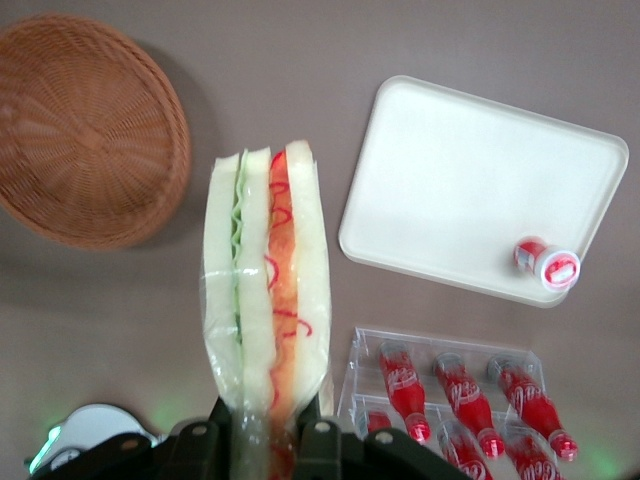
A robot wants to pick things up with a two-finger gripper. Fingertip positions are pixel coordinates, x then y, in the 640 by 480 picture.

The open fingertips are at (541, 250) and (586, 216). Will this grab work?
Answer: No

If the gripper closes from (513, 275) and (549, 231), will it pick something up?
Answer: No

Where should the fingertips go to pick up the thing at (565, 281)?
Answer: [[531, 286], [566, 241]]

